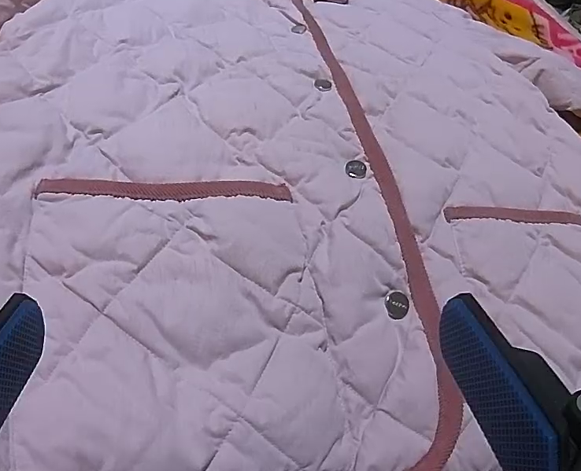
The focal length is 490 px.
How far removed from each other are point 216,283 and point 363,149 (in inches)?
6.09

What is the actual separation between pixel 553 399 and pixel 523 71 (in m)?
0.509

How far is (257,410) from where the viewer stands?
203 millimetres

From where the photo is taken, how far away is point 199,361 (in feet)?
0.684

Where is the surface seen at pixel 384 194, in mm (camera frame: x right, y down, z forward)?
(60, -25, 306)

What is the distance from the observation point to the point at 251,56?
38.5 cm

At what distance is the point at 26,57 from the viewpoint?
30.8 centimetres

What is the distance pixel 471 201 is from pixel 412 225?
0.060 metres

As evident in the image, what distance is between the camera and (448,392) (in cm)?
23.4

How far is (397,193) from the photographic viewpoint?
0.309 meters

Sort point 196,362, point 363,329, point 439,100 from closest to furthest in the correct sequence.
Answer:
point 196,362
point 363,329
point 439,100

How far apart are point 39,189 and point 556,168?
0.399 metres

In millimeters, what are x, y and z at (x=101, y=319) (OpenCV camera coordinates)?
(-84, 40, 206)

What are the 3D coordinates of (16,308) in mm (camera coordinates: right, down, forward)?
(-63, 19, 99)

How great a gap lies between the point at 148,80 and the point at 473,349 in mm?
303

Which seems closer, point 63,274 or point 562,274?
point 63,274

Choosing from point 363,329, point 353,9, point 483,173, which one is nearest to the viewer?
point 363,329

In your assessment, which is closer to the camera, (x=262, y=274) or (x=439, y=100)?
(x=262, y=274)

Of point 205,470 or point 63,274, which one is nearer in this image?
point 205,470

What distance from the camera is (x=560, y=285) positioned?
0.294 meters

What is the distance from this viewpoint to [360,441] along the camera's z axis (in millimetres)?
211

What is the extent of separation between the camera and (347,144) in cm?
33.3

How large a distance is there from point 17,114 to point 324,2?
0.373 meters
